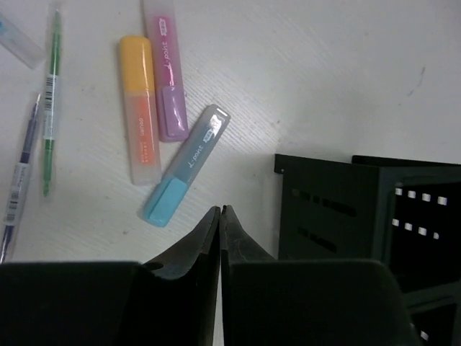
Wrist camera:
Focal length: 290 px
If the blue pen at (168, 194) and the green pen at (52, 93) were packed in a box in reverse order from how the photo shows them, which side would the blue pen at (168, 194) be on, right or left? left
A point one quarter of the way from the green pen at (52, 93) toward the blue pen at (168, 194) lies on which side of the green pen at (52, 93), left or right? right
